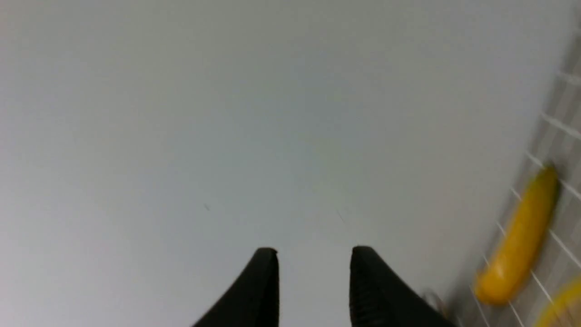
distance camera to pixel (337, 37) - 50.9 cm.
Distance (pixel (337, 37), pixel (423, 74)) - 12.0 cm.
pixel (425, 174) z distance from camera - 56.5 cm.
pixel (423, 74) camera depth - 52.4 cm.
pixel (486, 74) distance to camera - 51.9 cm.
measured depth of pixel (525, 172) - 55.3 cm.
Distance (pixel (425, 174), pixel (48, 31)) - 51.2 cm.
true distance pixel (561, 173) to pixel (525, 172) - 7.1 cm.
